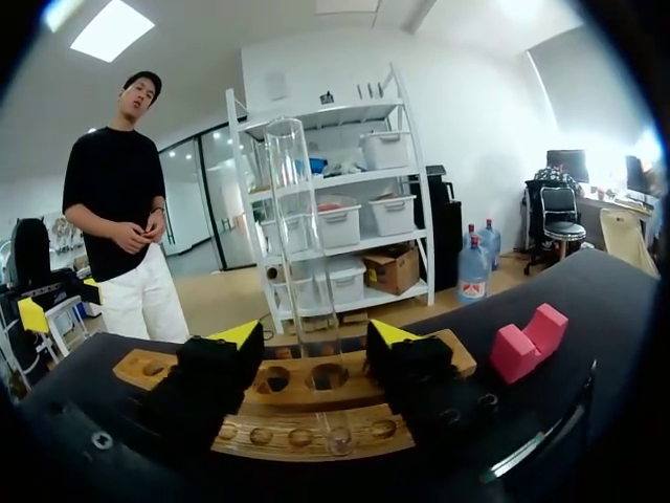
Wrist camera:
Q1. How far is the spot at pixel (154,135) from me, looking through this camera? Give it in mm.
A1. 2654 mm

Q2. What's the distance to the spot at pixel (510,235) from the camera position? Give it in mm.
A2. 1795 mm

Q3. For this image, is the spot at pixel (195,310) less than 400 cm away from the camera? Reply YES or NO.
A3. YES

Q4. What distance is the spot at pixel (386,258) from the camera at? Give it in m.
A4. 1.408 m

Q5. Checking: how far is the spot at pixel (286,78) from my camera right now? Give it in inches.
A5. 60.6 in

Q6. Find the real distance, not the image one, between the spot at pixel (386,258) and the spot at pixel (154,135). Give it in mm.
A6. 4048 mm

